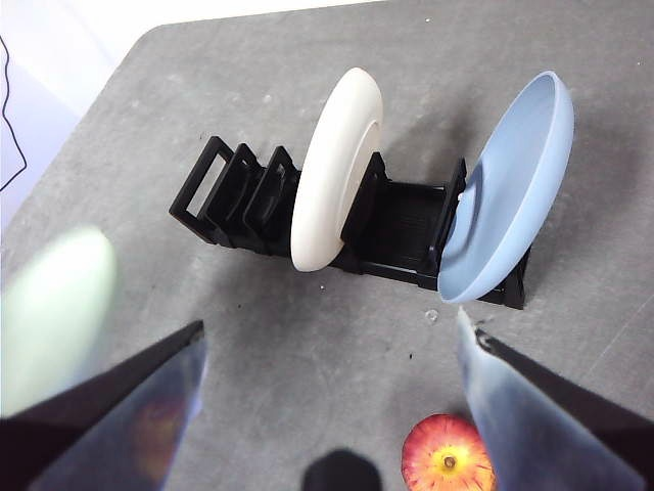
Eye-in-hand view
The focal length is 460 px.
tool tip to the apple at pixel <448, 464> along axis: 5.4 inches.
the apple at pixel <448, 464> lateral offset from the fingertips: Right 3.2 inches.
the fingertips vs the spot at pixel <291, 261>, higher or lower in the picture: Lower.
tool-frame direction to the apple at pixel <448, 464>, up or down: Down.
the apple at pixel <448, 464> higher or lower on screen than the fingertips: Lower.
